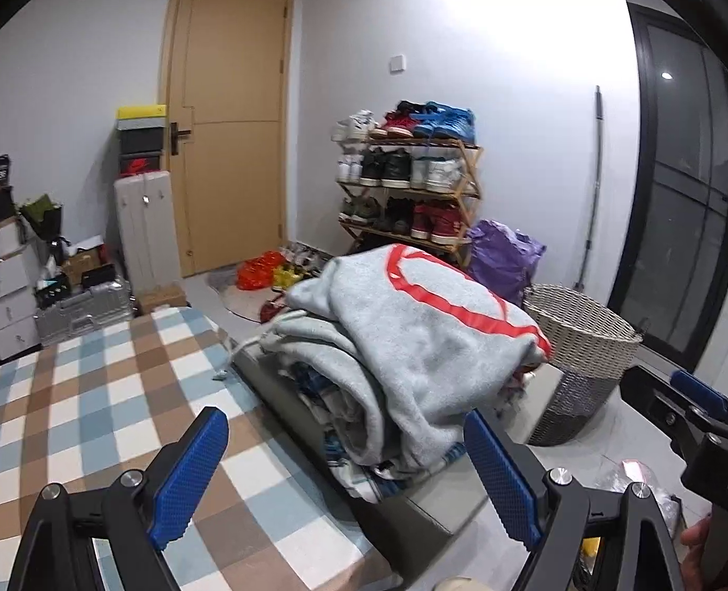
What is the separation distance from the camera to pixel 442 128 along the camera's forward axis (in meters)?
0.914

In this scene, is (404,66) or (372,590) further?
(404,66)

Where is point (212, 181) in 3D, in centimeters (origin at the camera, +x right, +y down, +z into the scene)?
(-87.8, -69.2, 167.3)

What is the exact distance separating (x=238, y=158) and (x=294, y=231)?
0.629 m

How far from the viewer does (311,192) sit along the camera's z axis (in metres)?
1.914

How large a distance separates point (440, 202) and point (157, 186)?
113.6 cm

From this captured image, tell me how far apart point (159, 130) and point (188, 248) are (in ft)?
2.548

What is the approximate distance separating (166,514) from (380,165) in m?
1.216

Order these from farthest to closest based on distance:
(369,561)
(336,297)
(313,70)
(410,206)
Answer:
(313,70) > (410,206) > (336,297) > (369,561)

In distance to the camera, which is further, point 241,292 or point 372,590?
point 241,292

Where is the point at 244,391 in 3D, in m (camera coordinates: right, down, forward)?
(-0.144, 0.115, 0.357)

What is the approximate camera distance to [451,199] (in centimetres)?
99.9

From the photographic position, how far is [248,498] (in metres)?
0.235

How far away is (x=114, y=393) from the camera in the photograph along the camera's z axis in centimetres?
31.3

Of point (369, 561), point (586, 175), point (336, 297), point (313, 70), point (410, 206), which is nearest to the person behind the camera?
point (369, 561)

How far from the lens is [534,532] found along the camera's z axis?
2.21 inches

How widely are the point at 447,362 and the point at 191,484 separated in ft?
0.748

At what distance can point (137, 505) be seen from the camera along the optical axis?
0.054 m

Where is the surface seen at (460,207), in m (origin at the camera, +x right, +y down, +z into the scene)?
(0.320, -0.294, 1.011)

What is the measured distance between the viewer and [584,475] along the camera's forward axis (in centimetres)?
63.5

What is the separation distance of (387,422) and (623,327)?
0.959 meters

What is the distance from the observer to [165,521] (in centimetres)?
5.4

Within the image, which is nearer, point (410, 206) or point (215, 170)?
point (410, 206)
